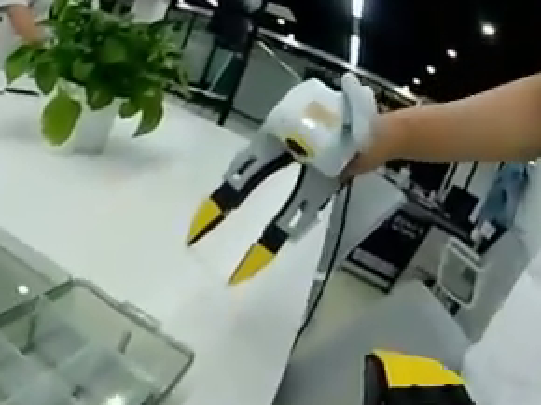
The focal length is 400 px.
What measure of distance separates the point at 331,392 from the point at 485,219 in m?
2.790

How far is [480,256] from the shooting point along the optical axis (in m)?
2.436

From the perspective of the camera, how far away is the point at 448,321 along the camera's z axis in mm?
295

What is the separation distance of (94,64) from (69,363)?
1.770 ft

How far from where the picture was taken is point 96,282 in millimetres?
369

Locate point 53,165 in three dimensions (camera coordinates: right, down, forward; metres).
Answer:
(-0.359, -0.063, 0.582)

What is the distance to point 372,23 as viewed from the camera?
5.079m

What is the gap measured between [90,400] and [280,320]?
285 millimetres

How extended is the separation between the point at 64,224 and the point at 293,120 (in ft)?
1.046

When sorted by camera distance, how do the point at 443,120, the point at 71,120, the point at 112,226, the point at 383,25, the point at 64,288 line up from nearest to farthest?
the point at 64,288
the point at 443,120
the point at 112,226
the point at 71,120
the point at 383,25

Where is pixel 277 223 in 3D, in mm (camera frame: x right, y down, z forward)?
(6, 18, 352)

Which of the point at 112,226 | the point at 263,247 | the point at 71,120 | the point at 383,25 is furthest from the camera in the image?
the point at 383,25

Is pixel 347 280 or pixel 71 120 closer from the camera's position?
pixel 71 120

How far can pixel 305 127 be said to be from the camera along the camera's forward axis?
29.7cm

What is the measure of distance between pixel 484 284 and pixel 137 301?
2.468m

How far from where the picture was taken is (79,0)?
63.3 cm

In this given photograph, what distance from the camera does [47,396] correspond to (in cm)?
18.8

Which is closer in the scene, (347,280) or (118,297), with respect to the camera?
(118,297)

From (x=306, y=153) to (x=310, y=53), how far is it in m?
5.743

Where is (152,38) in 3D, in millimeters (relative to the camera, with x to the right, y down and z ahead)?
(-207, -308, 663)

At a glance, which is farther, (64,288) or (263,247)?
(263,247)

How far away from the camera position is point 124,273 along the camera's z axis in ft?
1.347

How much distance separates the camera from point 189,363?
0.269 m
